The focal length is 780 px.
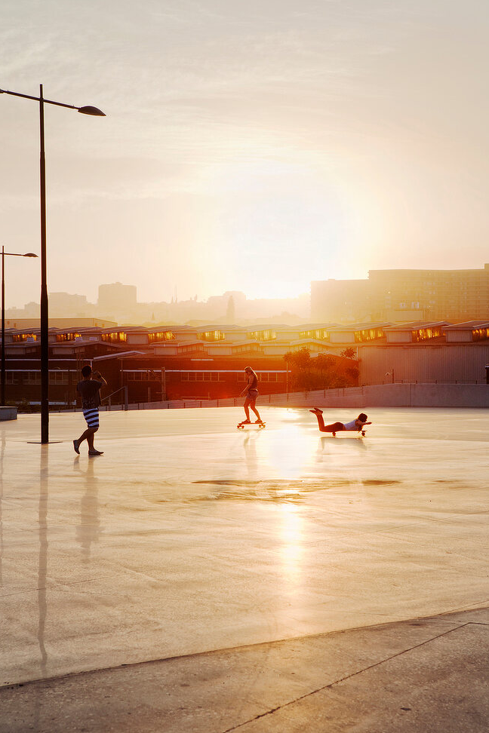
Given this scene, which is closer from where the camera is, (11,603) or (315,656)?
(315,656)

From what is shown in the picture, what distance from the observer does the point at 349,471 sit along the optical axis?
12.8 meters

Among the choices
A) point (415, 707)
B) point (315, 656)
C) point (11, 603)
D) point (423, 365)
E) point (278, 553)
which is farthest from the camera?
point (423, 365)

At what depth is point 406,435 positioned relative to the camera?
20.9 meters

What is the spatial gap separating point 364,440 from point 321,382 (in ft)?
183

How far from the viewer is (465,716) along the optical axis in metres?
3.59

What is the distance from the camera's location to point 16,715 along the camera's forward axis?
3604 millimetres

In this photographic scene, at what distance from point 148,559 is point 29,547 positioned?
1.22m

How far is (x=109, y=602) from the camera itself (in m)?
5.37

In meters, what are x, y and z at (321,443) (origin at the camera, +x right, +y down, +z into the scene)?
(1.82, 1.82, 18.62)

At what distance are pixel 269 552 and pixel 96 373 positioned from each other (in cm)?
1091

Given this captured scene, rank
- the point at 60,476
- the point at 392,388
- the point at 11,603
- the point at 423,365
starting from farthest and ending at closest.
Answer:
the point at 423,365, the point at 392,388, the point at 60,476, the point at 11,603

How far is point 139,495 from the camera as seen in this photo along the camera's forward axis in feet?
33.5

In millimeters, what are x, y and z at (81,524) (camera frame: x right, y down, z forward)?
(-1709, 1663, 8222)

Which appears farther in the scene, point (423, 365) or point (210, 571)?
point (423, 365)

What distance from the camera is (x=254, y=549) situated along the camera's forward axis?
22.9ft

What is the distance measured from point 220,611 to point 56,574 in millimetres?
1645

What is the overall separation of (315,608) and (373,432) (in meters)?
17.2

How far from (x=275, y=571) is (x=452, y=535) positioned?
224 centimetres

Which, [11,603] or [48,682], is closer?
[48,682]

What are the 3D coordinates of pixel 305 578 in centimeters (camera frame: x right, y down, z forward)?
(47, 163, 600)

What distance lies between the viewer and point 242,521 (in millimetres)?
8311

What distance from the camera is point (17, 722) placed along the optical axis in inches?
139
